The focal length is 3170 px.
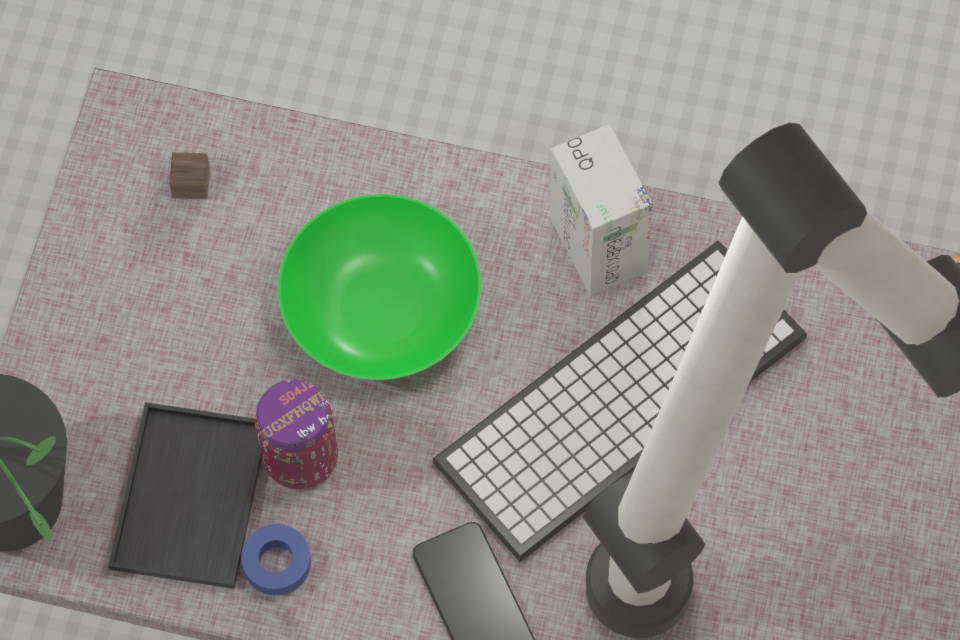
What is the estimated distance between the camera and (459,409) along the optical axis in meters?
3.026

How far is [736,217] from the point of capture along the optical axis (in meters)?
3.103

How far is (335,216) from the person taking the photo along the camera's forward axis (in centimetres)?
306.4

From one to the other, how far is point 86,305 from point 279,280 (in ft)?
0.652

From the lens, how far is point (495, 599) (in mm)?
2940

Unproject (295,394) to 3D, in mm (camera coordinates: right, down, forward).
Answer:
(-170, 69, 2914)

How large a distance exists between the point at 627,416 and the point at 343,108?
96.6 centimetres

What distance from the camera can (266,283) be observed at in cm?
308.2

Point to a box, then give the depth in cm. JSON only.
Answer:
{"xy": [600, 209], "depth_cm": 294.0}

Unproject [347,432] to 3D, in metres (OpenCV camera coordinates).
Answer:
(-0.126, 0.107, 3.018)

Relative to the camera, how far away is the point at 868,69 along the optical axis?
3.859 meters

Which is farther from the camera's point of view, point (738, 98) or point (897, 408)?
point (738, 98)

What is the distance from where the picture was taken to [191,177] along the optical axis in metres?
3.092

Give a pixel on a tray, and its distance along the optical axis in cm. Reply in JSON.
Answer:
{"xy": [188, 496], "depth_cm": 299.1}

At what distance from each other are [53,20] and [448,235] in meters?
1.023

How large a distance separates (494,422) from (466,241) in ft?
0.586

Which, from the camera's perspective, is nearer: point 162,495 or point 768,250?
point 768,250

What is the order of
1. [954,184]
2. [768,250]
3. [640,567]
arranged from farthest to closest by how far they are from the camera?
[954,184]
[640,567]
[768,250]

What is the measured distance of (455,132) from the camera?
3.834m
